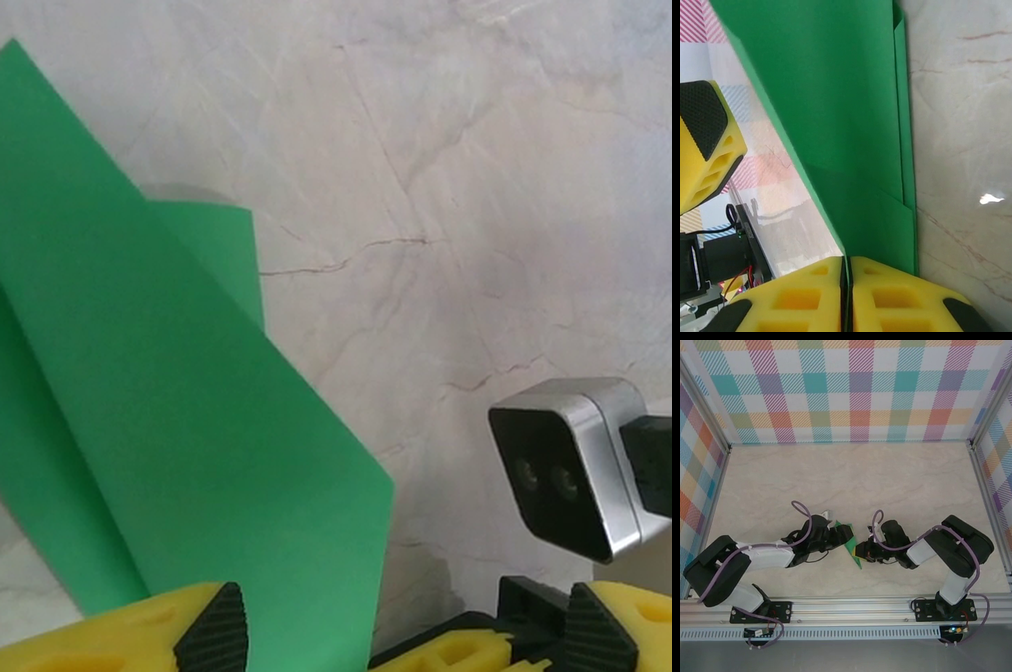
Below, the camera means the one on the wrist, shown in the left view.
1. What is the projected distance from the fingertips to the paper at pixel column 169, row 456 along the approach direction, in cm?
2.6 centimetres
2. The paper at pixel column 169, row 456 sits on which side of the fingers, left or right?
left
